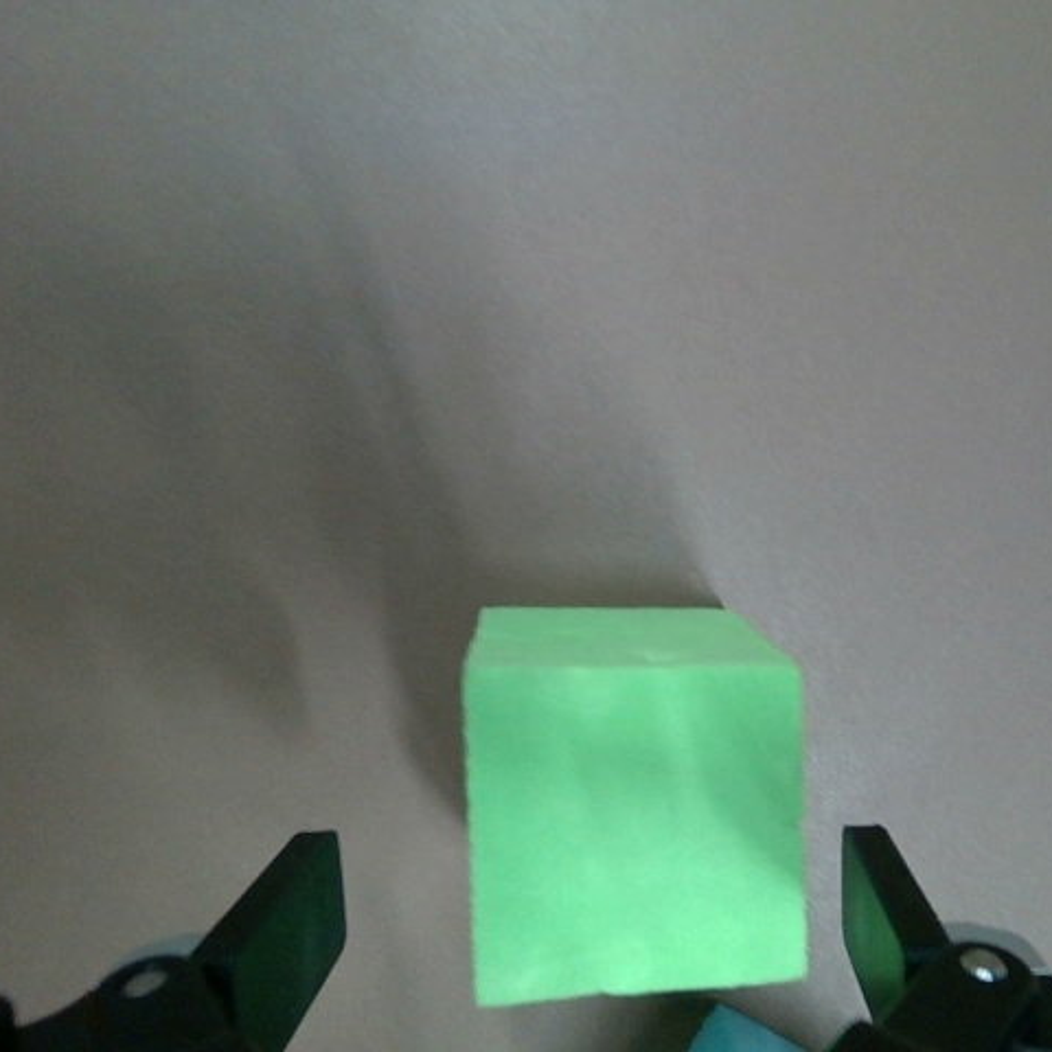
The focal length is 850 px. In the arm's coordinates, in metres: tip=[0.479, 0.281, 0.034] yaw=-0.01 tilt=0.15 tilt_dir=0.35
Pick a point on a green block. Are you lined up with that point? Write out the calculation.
Green block: pixel (636, 735)
Spot straight below the gripper: (593, 838)
Offset right in the picture ≈ 0.006 m
Offset up in the picture ≈ 0.025 m
Picture right, in the arm's axes = (cos(yaw), sin(yaw)) = (cos(-0.01), sin(-0.01)) = (1.000, -0.010)
Picture up, in the arm's axes = (-sin(yaw), cos(yaw)) = (0.010, 1.000)
Move = offset right × picture right + offset up × picture up = 0.006 × (1.000, -0.010) + 0.025 × (0.010, 1.000) = (0.006, 0.025) m
Goal = tip + move = (0.479, 0.281) + (0.006, 0.025) = (0.485, 0.306) m
Length of the move = √(0.006² + 0.025²) = 0.026 m
Lined up (within 0.02 m)? 0.026 ≥ 0.02, so no
